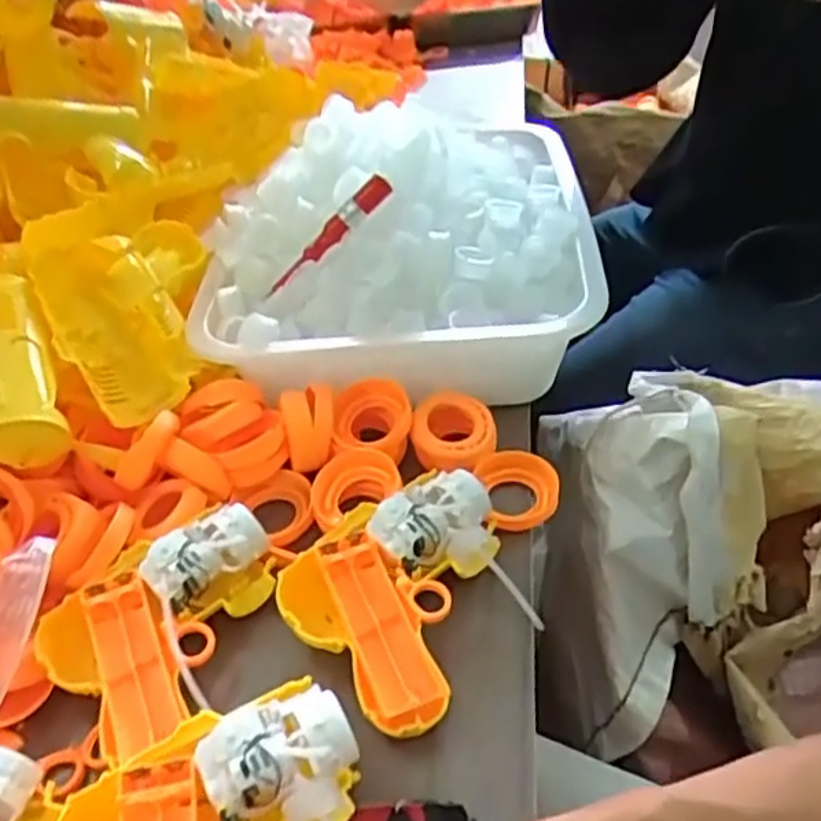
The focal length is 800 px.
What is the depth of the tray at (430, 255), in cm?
66.0
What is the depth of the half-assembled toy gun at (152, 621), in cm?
45.0
